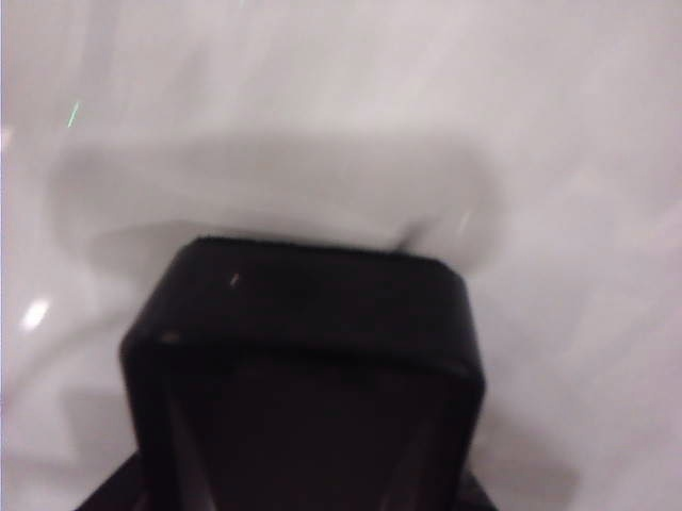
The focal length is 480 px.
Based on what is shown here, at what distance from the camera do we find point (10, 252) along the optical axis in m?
0.095

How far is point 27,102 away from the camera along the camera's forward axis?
8.2cm

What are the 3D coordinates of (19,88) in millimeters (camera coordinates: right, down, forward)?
(-54, -27, 81)

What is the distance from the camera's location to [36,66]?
7.9 cm

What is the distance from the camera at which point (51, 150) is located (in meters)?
0.085

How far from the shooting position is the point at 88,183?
0.088 metres

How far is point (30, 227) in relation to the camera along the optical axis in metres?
0.093

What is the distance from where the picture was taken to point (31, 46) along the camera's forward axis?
77 millimetres

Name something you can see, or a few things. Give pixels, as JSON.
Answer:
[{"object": "eraser", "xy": [304, 350]}]

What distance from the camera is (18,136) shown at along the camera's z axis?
0.277 ft
